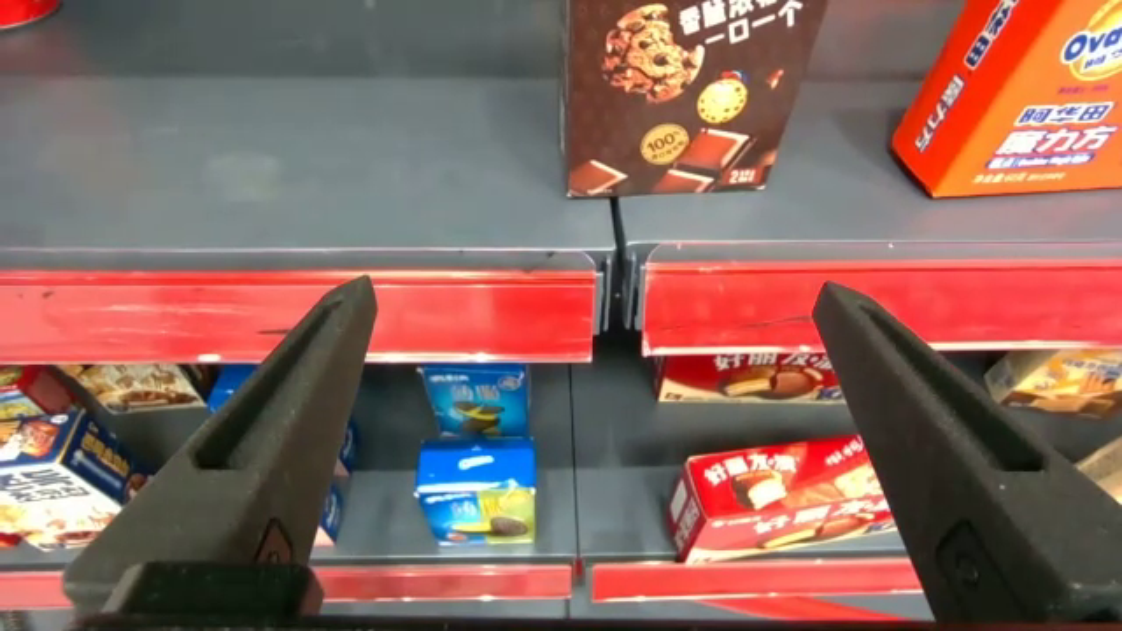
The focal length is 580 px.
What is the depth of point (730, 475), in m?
0.495
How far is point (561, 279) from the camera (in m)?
0.232
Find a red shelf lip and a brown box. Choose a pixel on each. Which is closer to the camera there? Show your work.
Red shelf lip: at (493, 314), depth ~ 24.0 cm
Brown box: at (684, 72), depth ~ 21.2 cm
Depths: 21.2 < 24.0
Closer to the camera: brown box
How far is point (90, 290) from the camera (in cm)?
22.8
